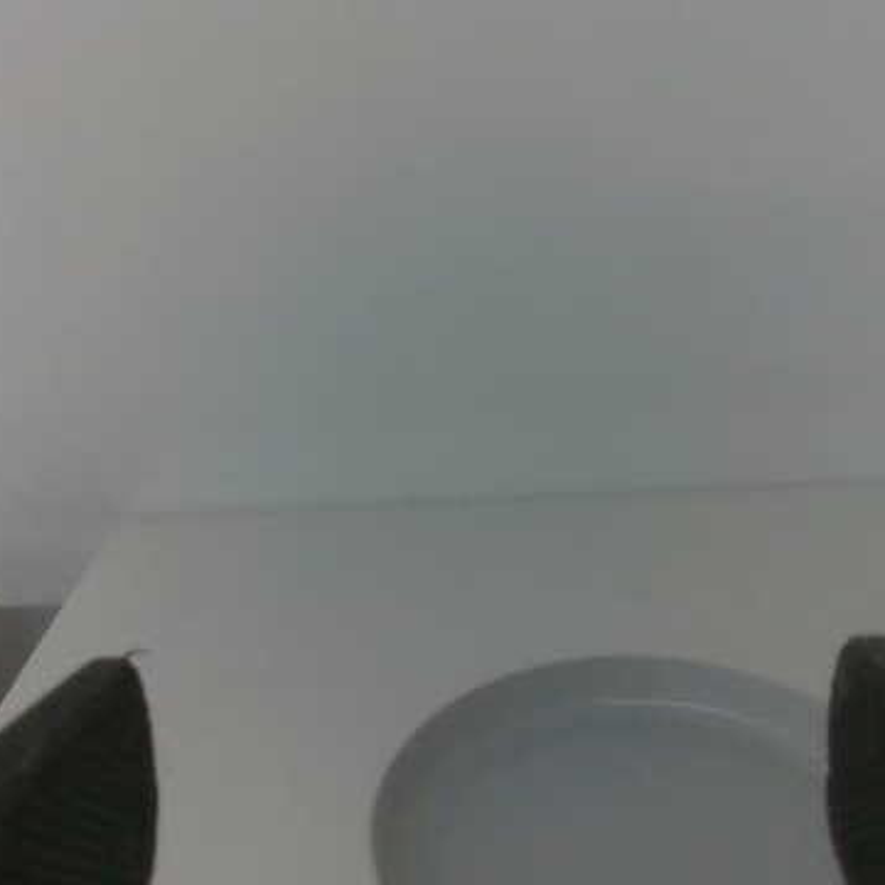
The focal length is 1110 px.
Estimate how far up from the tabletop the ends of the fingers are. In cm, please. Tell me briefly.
The tool tip's height over the tabletop is 20.1 centimeters.
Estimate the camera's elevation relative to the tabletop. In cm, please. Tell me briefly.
The camera is 27.3 centimeters above the tabletop.
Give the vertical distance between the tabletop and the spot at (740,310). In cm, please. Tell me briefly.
The spot at (740,310) is 10.9 centimeters above the tabletop.
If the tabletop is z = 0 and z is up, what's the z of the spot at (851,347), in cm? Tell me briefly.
The spot at (851,347) is 8.4 centimeters above the tabletop.
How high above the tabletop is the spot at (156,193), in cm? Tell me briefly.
Measured up from the tabletop, the spot at (156,193) is at 19.0 centimeters.
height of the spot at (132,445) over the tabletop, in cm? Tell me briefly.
Relative to the tabletop, the height of the spot at (132,445) is 4.8 centimeters.
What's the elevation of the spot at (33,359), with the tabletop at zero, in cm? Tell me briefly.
The spot at (33,359) is 10.2 centimeters above the tabletop.
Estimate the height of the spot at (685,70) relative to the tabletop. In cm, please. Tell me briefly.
Measured up from the tabletop, the spot at (685,70) is at 23.7 centimeters.
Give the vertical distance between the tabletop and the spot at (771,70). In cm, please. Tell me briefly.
Measured up from the tabletop, the spot at (771,70) is at 23.5 centimeters.
